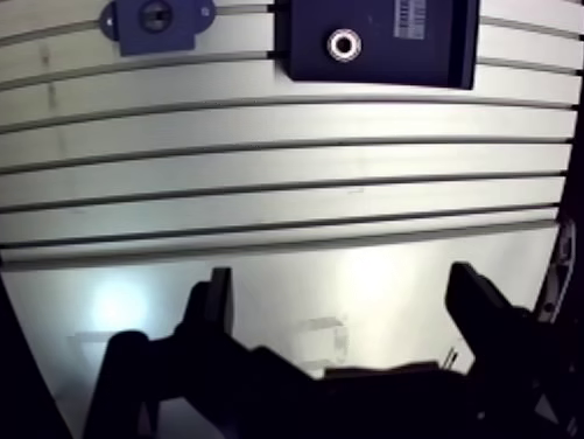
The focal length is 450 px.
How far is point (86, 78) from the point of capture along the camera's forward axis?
0.42m

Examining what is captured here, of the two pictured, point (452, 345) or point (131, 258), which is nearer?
point (131, 258)

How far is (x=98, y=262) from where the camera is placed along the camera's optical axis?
0.51 m

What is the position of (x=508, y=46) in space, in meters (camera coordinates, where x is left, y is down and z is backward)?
(-0.269, -0.211, -0.474)

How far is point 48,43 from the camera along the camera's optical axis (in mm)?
395

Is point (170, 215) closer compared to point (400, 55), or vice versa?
point (400, 55)

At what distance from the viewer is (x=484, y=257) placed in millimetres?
597

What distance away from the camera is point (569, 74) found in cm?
50.3

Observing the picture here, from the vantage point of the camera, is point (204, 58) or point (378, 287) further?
point (378, 287)

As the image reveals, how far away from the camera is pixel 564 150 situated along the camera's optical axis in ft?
1.81

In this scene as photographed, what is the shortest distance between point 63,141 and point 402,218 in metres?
0.42

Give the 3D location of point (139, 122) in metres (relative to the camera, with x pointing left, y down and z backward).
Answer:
(0.163, -0.105, -0.453)

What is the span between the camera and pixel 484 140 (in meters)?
0.53

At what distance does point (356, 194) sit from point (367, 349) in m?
0.25

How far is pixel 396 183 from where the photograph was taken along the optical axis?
535 millimetres

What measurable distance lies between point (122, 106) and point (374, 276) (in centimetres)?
37.3

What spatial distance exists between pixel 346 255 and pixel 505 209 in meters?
0.24
